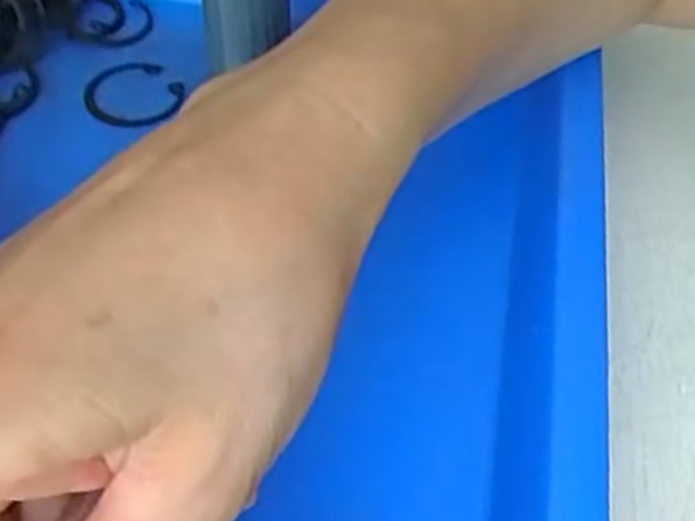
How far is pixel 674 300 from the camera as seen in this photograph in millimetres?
296

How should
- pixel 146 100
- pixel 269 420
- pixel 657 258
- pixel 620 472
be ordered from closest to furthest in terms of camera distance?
pixel 269 420
pixel 620 472
pixel 657 258
pixel 146 100

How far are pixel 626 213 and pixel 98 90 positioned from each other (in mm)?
198

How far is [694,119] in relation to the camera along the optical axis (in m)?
0.354

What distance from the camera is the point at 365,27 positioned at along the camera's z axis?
199 millimetres

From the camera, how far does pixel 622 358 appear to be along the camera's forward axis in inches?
10.97

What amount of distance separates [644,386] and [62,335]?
0.184m

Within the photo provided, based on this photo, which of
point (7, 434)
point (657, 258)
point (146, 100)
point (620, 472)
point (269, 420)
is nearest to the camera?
point (7, 434)

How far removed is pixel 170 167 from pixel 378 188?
0.040m

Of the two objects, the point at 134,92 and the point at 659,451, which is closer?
the point at 659,451

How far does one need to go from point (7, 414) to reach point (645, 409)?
187 mm

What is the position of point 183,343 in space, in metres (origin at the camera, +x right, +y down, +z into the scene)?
(-0.027, 0.014, 0.154)

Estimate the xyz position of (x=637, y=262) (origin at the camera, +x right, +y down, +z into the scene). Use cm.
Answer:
(9.7, 0.1, 30.6)

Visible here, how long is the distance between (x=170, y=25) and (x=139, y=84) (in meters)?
0.040

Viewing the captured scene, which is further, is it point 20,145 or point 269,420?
point 20,145

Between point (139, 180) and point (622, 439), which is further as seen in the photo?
point (622, 439)

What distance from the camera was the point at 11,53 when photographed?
0.346 metres

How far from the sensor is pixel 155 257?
157 millimetres

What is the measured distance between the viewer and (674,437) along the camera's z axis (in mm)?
260

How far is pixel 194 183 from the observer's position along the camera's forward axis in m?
0.166

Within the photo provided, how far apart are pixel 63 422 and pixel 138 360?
0.048 ft

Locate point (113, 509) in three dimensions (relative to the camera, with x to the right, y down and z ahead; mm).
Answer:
(-40, 43, 161)

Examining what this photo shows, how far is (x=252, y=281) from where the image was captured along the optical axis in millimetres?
159
